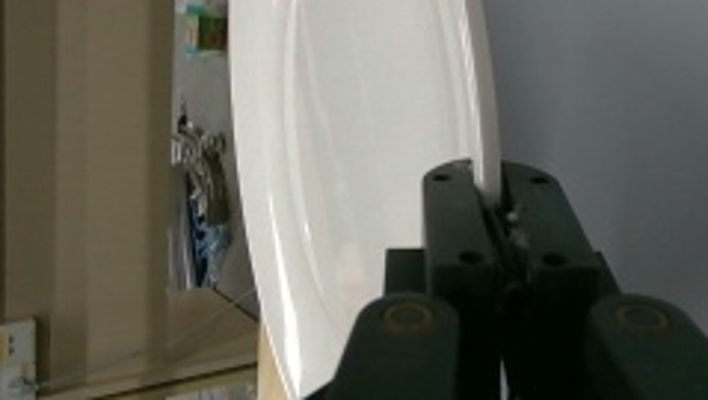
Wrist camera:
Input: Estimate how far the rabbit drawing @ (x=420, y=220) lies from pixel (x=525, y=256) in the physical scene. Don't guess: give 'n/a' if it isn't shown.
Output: n/a
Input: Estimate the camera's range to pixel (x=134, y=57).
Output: 136.7 cm.
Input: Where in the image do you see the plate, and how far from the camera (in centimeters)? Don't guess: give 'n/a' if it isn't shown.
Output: (x=354, y=84), 20.4 cm
